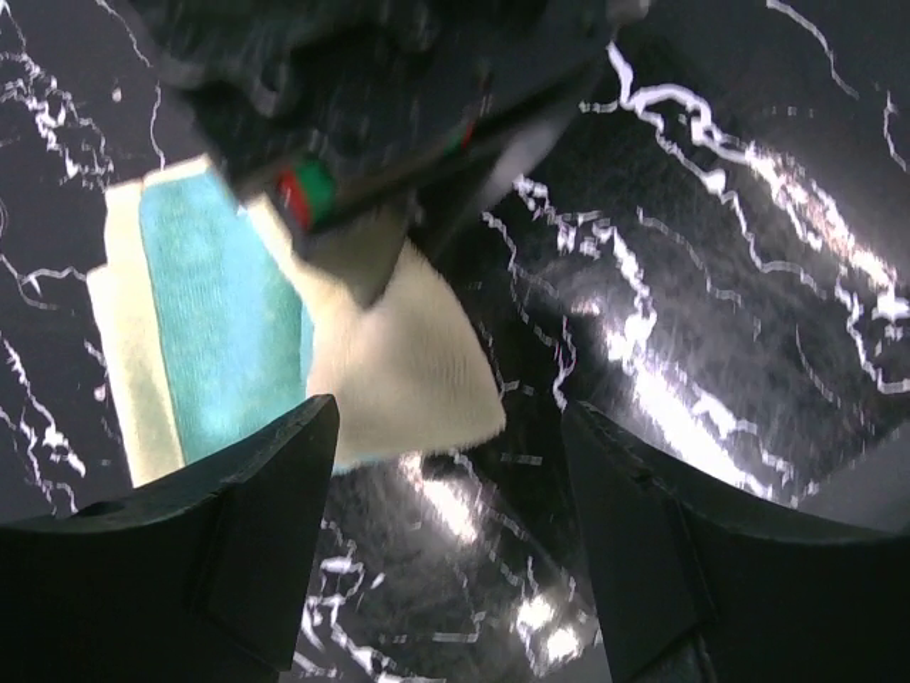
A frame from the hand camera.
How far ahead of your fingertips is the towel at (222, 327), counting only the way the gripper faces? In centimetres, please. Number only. 5.5
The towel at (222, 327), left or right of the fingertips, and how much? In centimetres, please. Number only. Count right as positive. -8.5
